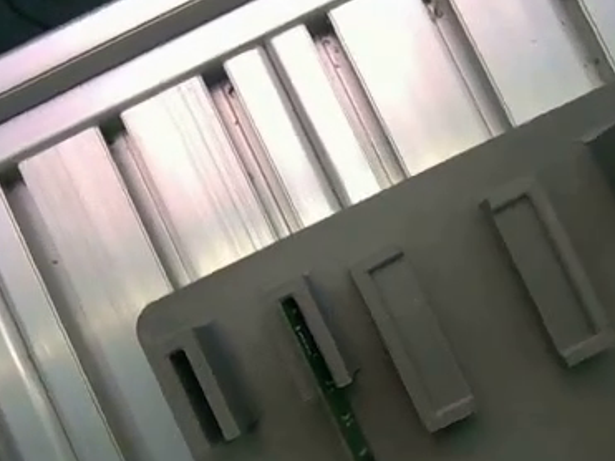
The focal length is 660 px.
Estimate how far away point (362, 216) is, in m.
0.216
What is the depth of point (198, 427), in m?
0.192
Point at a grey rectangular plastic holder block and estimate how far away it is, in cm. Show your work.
Pixel: (519, 209)
Endpoints: (507, 186), (594, 356)
Size in pixels = √((594 - 507)² + (356 - 186)²) = 191 px
Physical size ≈ 5.8 cm
Distance from the camera = focal length · physical size / size in pixels = 660 · 5.8 / 191 = 20.0 cm
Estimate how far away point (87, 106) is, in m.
0.226
